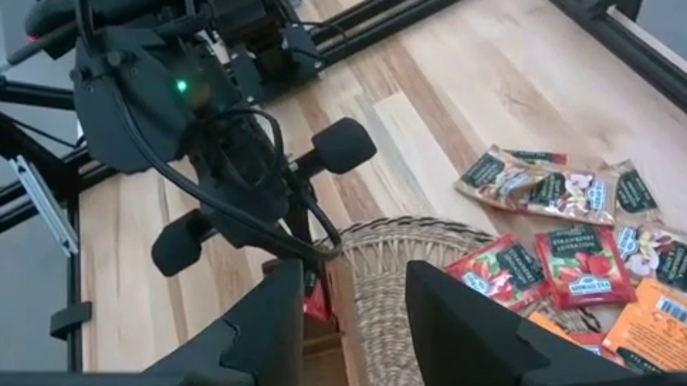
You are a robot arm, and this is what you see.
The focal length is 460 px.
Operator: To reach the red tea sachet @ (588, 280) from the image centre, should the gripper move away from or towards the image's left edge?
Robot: Away from.
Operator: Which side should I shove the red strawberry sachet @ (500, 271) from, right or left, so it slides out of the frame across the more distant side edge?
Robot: Right.
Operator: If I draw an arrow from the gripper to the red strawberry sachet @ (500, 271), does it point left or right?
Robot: Right.
